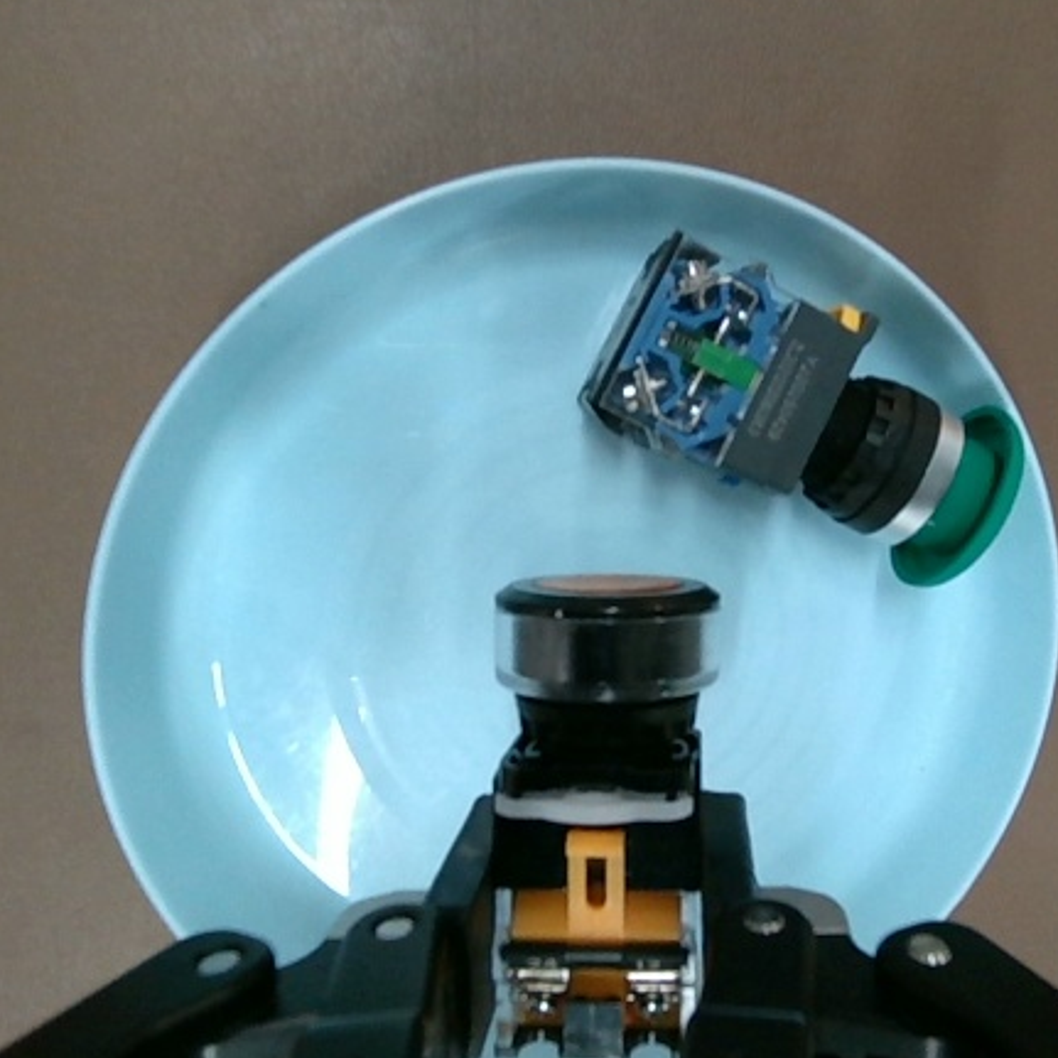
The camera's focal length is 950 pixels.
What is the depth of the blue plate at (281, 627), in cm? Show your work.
Physical span ~ 17.8 cm
Opposite edges: (93, 565), (1053, 545)
Span in pixels = sqrt((1053 - 93)**2 + (565 - 545)**2) = 960 px
Depth = focal length * physical span / span in pixels = 950 * 17.8 / 960 = 17.6 cm
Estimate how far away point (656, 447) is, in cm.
17.7
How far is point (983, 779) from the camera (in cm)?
20.8
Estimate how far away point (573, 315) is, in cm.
18.4
